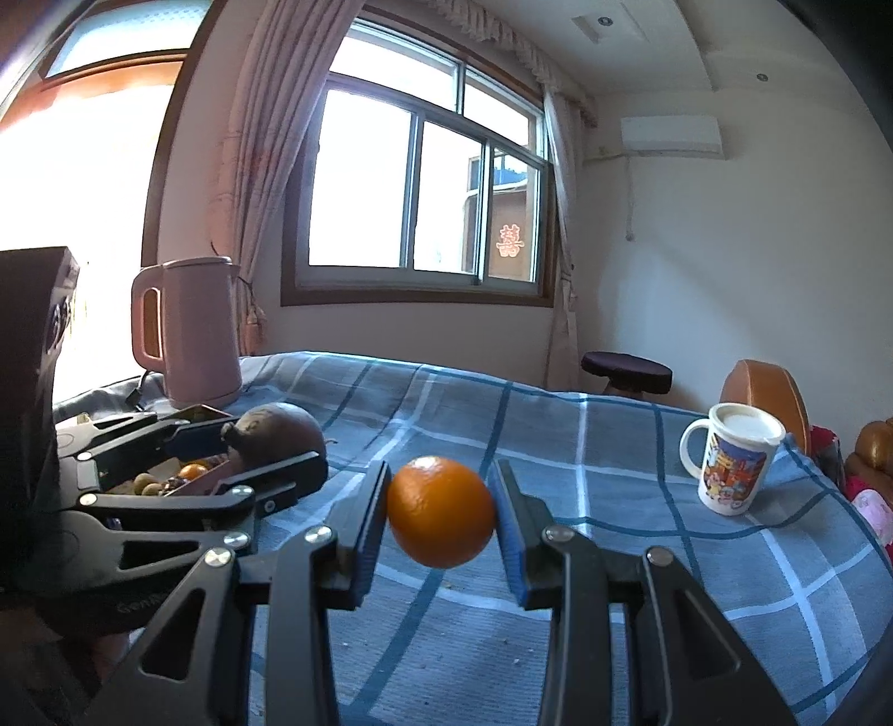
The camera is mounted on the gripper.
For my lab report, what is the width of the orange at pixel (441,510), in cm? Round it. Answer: About 3 centimetres, judging by the image.
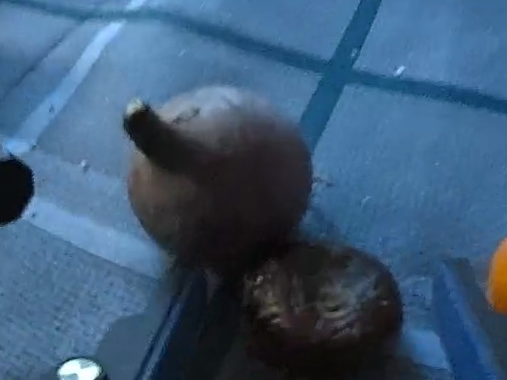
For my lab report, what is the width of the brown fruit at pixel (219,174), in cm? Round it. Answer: About 5 centimetres, judging by the image.
